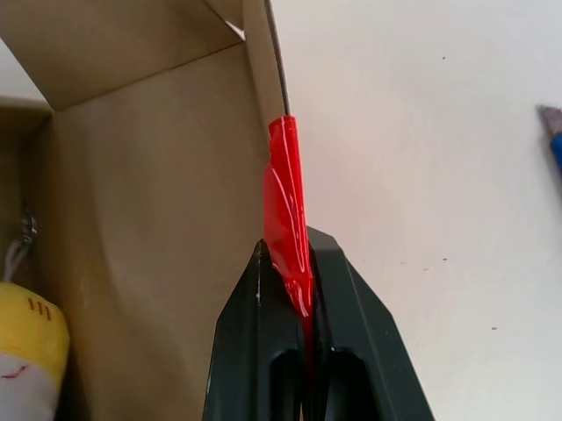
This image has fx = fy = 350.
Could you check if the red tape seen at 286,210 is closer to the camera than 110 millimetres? yes
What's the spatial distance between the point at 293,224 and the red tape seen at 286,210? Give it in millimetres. approx. 3 millimetres
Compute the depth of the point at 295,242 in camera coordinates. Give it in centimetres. approx. 6.7 centimetres
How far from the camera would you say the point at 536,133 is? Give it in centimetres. approx. 17.6 centimetres
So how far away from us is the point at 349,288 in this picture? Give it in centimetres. approx. 6.6 centimetres
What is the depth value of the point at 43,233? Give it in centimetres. approx. 16.2 centimetres
